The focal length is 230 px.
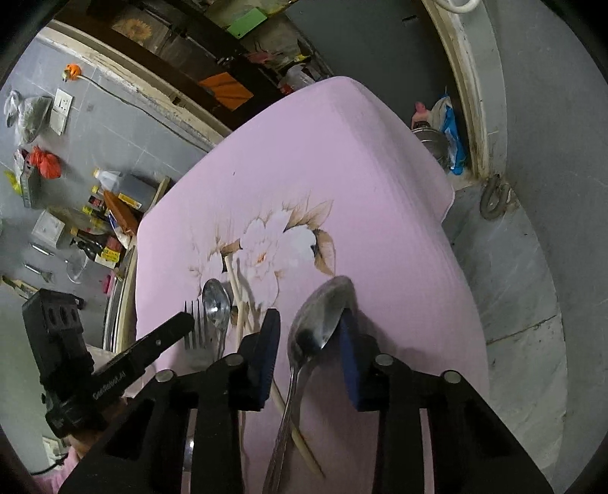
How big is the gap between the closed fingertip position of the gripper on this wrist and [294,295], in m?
0.028

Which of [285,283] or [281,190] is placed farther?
[281,190]

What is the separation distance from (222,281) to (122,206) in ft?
2.267

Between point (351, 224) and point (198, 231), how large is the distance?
0.750 feet

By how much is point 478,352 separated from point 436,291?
41mm

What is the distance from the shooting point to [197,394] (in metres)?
0.063

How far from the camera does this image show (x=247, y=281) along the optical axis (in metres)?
0.190

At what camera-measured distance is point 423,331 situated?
9.8 cm

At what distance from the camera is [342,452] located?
89mm

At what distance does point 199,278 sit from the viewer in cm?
24.8

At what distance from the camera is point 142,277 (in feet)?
1.206

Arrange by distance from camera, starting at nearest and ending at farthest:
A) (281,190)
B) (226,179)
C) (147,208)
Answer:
(281,190), (226,179), (147,208)

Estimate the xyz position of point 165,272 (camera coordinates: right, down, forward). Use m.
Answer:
(-0.218, 0.025, 0.318)

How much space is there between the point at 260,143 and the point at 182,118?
0.446 meters

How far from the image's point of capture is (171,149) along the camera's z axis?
57.2 cm

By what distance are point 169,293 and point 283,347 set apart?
0.235 metres

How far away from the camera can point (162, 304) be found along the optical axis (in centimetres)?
29.3

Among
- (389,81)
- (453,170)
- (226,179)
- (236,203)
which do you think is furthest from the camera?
(453,170)

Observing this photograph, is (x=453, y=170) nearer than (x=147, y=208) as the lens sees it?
No

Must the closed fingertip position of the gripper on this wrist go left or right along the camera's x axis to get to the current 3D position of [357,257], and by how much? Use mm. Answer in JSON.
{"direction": "right", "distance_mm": 29}

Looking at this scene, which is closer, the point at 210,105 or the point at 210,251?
the point at 210,251

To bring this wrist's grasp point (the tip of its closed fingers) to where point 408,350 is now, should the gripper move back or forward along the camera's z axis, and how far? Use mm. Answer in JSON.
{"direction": "back", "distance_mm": 31}

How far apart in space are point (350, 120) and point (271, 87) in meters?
1.280

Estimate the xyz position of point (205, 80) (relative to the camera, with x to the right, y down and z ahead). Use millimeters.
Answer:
(-565, -995, 952)

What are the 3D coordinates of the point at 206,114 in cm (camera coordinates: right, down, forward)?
(-28.3, -40.7, 53.5)

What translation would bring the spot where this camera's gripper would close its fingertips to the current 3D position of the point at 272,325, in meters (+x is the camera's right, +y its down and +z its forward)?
(-0.017, -0.003, -0.019)

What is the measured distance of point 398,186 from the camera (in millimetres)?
133
